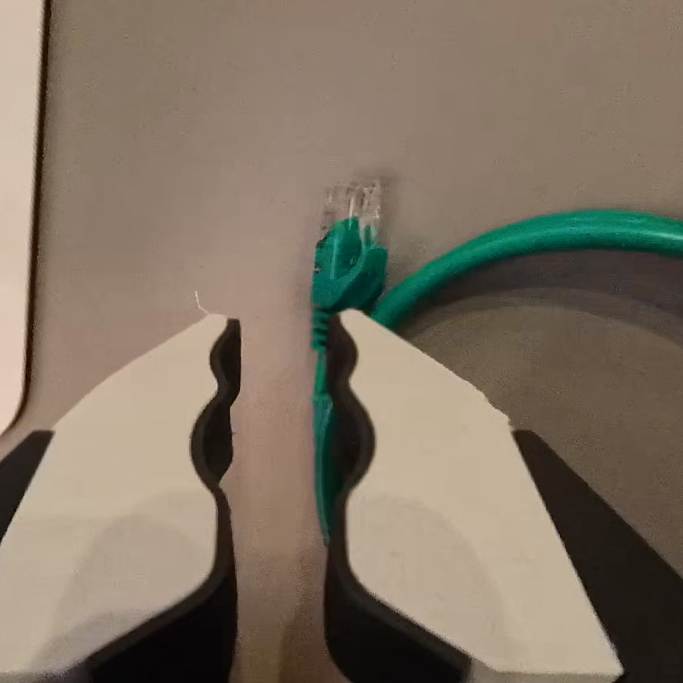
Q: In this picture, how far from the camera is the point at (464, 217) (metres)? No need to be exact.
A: About 0.15 m.
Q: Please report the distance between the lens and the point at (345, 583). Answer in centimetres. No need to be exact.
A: Roughly 7 cm from the viewpoint.
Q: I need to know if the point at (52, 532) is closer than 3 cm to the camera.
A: no
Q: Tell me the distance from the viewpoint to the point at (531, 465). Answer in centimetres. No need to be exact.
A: Approximately 9 cm.
